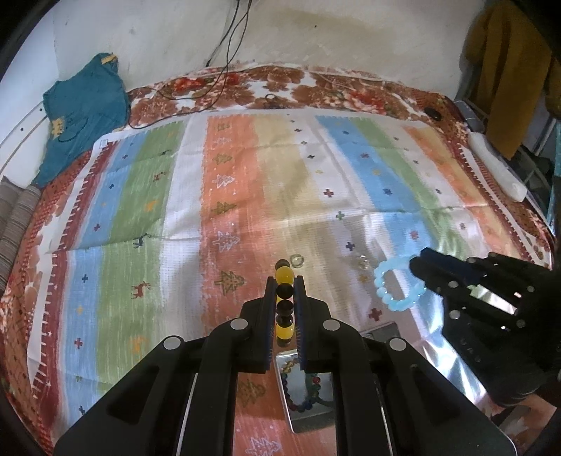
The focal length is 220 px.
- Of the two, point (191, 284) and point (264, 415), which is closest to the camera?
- Point (264, 415).
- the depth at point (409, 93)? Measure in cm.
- 75.7 cm.
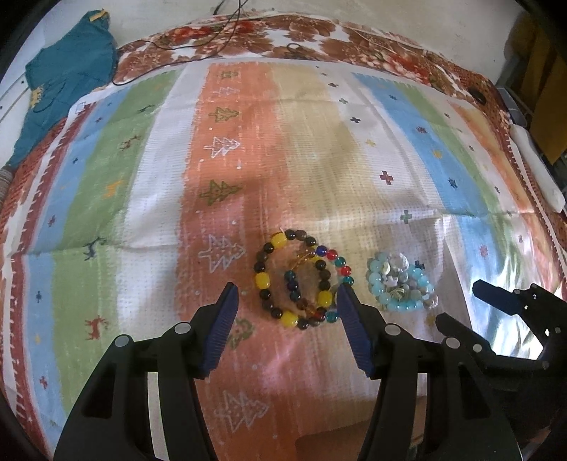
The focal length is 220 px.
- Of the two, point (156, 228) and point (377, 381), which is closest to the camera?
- Point (377, 381).
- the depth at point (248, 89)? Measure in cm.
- 29.5 cm.
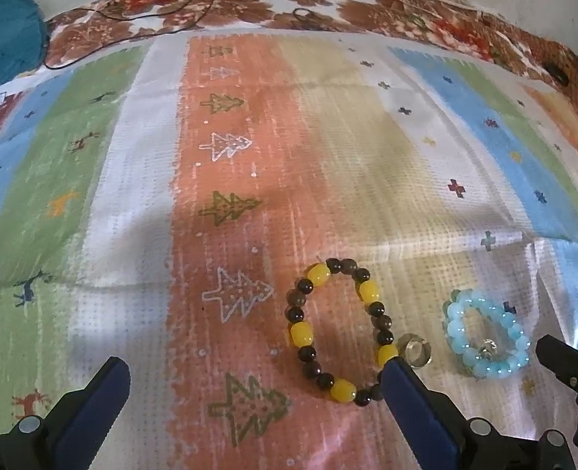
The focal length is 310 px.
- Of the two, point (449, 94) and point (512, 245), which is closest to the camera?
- Point (512, 245).
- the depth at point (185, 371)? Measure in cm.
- 14.9 cm.
